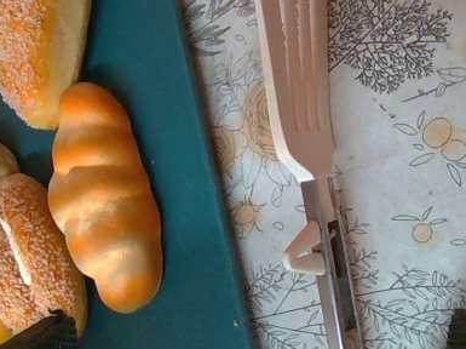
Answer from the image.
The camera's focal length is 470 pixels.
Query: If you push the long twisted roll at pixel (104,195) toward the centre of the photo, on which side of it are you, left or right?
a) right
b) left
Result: b) left
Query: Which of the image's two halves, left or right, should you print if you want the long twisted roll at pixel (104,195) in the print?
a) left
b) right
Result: a) left
